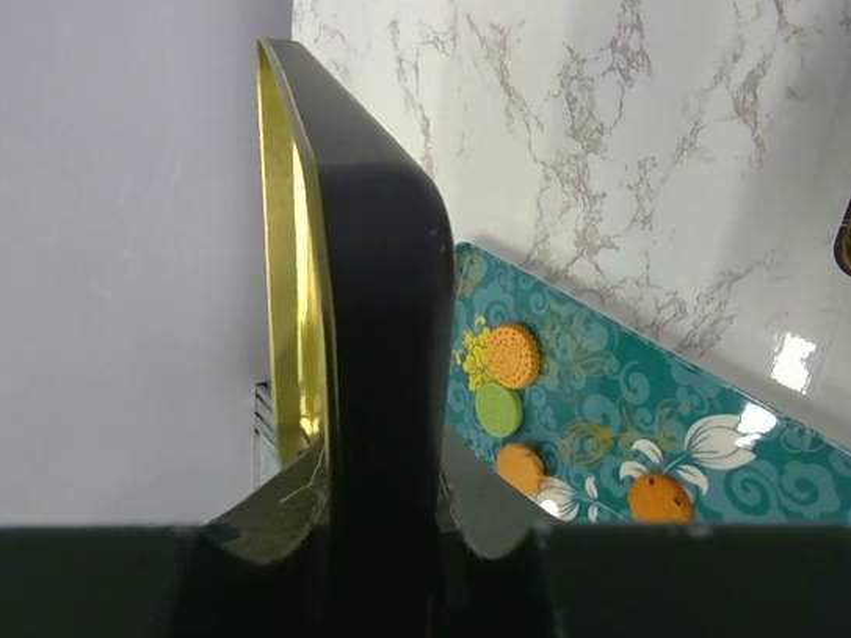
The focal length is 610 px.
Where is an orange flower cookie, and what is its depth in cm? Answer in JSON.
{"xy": [659, 500], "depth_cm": 37.0}
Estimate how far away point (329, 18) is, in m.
0.609
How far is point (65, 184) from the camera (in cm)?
65.8
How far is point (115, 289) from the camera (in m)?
0.729
